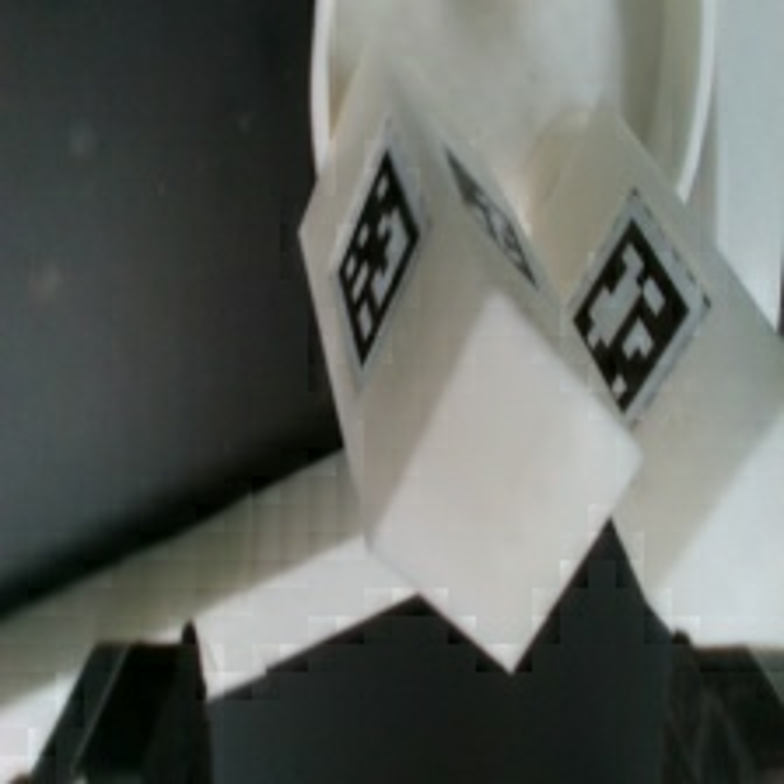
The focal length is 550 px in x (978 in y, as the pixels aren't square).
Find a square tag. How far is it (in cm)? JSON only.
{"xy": [638, 309], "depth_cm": 11.9}
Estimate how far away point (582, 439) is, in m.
0.093
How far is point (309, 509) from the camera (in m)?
0.188
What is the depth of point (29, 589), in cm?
20.5
